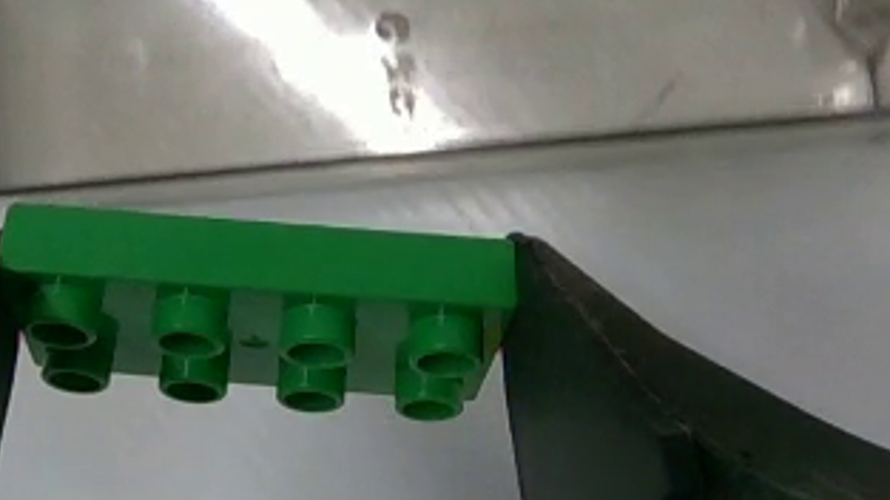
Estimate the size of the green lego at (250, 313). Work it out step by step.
Real size ≈ 6.1 cm
Opposite edges: (14, 295), (501, 333)
Size in pixels = sqrt((501 - 14)^2 + (333 - 295)^2) = 488 px
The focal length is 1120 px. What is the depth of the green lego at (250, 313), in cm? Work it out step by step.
Depth = focal length * real size / size in pixels = 1120 * 6.1 / 488 = 14.0 cm
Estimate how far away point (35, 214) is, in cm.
13.8
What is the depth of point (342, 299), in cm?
13.4
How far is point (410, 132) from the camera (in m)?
0.276
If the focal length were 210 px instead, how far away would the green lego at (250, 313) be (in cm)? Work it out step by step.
Depth = focal length * real size / size in pixels = 210 * 6.1 / 488 = 2.6 cm
